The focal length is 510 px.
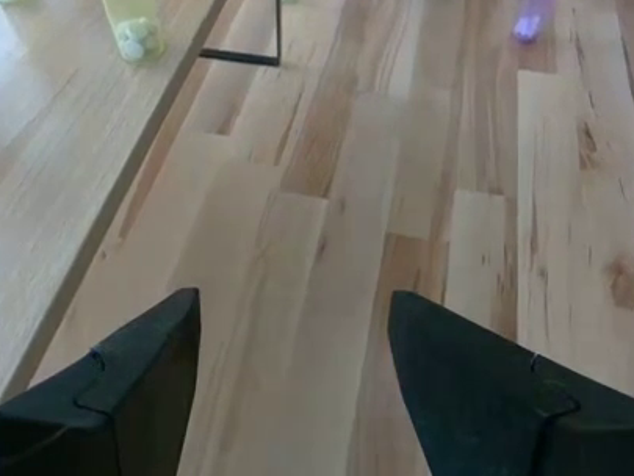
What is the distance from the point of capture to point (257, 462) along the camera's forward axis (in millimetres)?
283

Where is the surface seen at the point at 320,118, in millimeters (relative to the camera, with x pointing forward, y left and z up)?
(420, -1, 99)

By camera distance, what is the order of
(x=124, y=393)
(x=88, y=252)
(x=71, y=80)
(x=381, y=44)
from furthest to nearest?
(x=381, y=44) → (x=71, y=80) → (x=88, y=252) → (x=124, y=393)

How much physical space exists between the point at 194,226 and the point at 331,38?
0.770ft

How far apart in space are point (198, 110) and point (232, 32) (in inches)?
4.30

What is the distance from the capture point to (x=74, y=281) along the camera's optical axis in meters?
0.180

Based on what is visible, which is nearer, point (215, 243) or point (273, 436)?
point (273, 436)

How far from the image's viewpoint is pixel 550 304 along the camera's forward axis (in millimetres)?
339

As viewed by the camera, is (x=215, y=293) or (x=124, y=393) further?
(x=215, y=293)

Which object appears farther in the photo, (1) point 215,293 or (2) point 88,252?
(1) point 215,293

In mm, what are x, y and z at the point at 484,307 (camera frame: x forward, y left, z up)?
(337, -105, -44)

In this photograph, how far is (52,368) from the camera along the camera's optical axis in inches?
11.91

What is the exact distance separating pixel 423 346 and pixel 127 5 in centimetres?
21.8

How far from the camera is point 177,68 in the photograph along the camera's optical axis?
236 millimetres

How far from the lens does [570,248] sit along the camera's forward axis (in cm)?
36.2

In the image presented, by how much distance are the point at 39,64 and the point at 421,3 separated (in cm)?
38.9

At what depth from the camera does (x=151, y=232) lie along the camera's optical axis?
1.169ft

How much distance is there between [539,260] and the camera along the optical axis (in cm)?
35.6

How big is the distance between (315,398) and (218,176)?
0.181 m

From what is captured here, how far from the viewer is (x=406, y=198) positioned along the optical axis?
379mm

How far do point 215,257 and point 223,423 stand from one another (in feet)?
0.364

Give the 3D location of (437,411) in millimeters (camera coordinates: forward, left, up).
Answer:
(88, -20, -29)

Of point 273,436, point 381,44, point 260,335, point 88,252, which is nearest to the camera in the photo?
point 88,252
